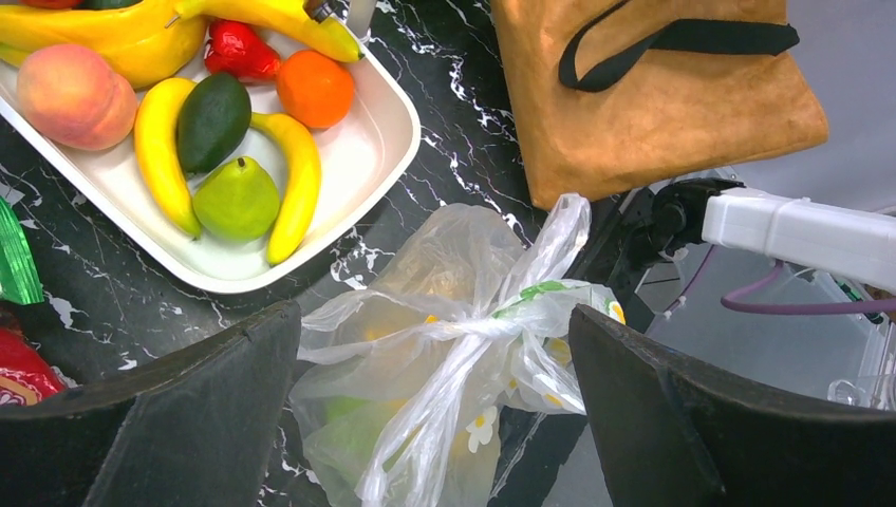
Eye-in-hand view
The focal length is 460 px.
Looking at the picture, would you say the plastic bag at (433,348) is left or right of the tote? left
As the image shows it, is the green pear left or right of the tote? left
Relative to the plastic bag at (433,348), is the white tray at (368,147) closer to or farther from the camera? farther
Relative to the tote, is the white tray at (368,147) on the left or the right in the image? left
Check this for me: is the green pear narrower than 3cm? No.
